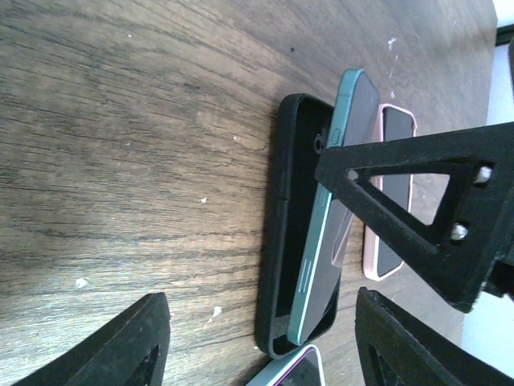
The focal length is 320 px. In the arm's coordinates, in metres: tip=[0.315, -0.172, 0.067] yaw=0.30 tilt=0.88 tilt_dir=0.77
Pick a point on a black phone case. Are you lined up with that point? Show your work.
Black phone case: at (302, 112)
Where the gripper would land if lowered vertically: (163, 270)
Gap right in the image ~ 0.079 m
Gap up in the image ~ 0.074 m
Image right, in the arm's axes = (cos(yaw), sin(yaw)) = (cos(0.30), sin(0.30)) = (0.955, 0.296)
Image up, in the arm's axes = (-sin(yaw), cos(yaw)) = (-0.296, 0.955)
Move = gap right * image right + gap up * image up = 0.079 * (0.955, 0.296) + 0.074 * (-0.296, 0.955) = (0.054, 0.094) m
New position = tip + move = (0.315, -0.172) + (0.054, 0.094) = (0.369, -0.078) m
Length of the move = sqrt(0.054**2 + 0.094**2) = 0.108 m
Lined up (within 0.02 m)? 0.108 >= 0.02, so no
